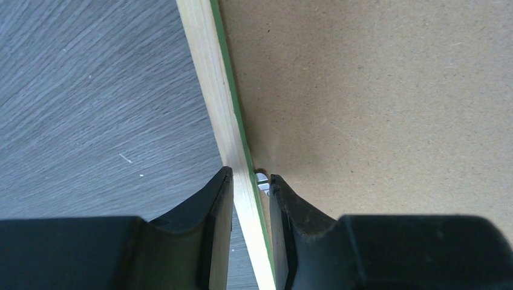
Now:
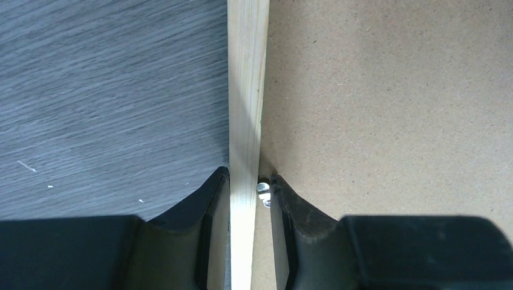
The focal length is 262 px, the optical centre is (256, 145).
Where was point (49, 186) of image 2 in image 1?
[141, 175]
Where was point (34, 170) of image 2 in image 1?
[130, 161]
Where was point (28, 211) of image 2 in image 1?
[129, 196]
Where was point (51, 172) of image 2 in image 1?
[141, 163]
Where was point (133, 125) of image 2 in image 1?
[196, 118]
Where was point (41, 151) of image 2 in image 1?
[133, 145]
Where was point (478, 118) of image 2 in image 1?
out of view
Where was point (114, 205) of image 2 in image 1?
[188, 193]
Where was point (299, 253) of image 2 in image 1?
on the gripper
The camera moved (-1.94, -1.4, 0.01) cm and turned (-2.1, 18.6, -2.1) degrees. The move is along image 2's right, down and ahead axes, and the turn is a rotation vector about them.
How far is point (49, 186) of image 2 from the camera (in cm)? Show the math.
In image 1: (141, 175)
Lens distortion: small
Corrected for the turn = (141, 175) rotated by (2.1, -18.6, 2.1) degrees = (17, 164)
Shift in x = 17 - 49 = -32 px
Pixels from centre = 17 - 256 = -239 px
Depth = (focal length · move right - pixels from centre · move ahead) / shift = (262 · (-1.94) - (-239) · 0.01) / (-32) = (-508.28 - (-2.39)) / (-32) = -505.89 / (-32) = 15.8 cm
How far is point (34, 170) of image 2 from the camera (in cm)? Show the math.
In image 1: (130, 161)
Lens distortion: small
Corrected for the turn = (130, 161) rotated by (2.1, -18.6, 2.1) degrees = (0, 147)
Shift in x = 0 - 34 = -34 px
Pixels from centre = 0 - 256 = -256 px
Depth = (focal length · move right - pixels from centre · move ahead) / shift = (262 · (-1.94) - (-256) · 0.01) / (-34) = (-508.28 - (-2.56)) / (-34) = -505.72 / (-34) = 14.9 cm
